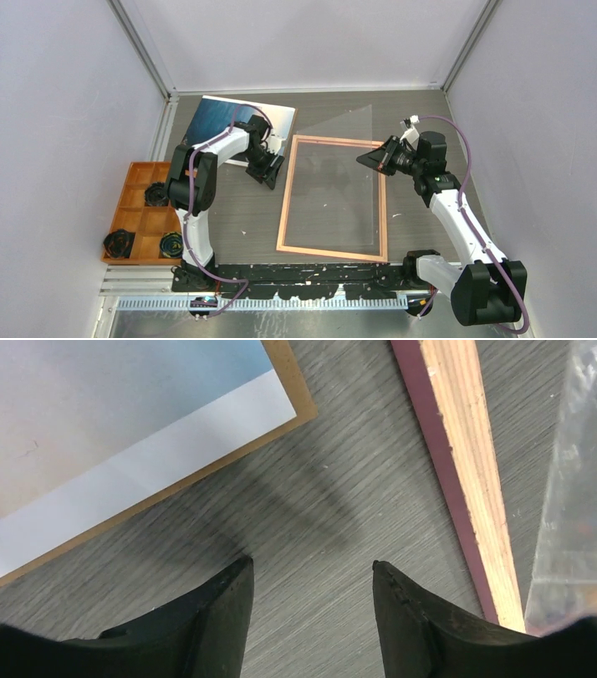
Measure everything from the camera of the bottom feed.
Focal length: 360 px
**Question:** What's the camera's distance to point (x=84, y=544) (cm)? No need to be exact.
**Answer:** It's 13 centimetres away.

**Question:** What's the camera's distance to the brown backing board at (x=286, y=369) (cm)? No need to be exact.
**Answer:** It's 10 centimetres away.

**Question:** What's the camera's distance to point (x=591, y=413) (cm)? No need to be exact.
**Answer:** It's 15 centimetres away.

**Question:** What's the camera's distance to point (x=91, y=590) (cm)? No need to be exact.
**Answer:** It's 14 centimetres away.

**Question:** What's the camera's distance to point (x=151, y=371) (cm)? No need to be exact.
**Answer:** It's 10 centimetres away.

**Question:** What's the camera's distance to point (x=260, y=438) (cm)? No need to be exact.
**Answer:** It's 12 centimetres away.

